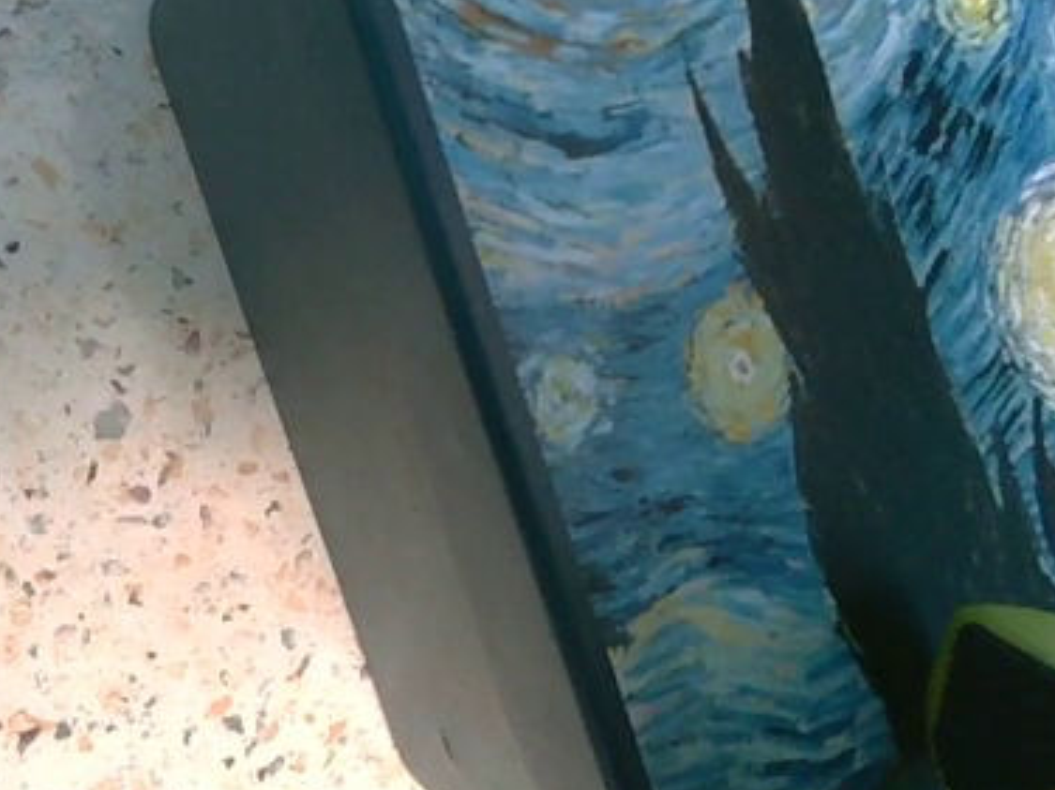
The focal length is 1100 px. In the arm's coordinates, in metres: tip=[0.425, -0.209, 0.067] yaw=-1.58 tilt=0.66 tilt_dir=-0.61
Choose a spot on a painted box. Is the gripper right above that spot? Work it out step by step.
Painted box: at (814, 153)
Going straight down, the gripper lands at: (237, 545)
Offset right in the picture ≈ 0.031 m
Offset up in the picture ≈ 0.043 m
Picture right, in the arm's axes = (cos(yaw), sin(yaw)) = (cos(-1.58), sin(-1.58)) = (-0.009, -1.000)
Picture up, in the arm's axes = (-sin(yaw), cos(yaw)) = (1.000, -0.009)
Move = offset right · picture right + offset up · picture up = 0.031 · (-0.009, -1.000) + 0.043 · (1.000, -0.009) = (0.043, -0.031) m
Goal = tip + move = (0.425, -0.209) + (0.043, -0.031) = (0.468, -0.240) m
Distance to move = √(0.043² + (-0.031)²) = 0.053 m
Lined up (within 0.02 m)? 0.053 ≥ 0.02, so no
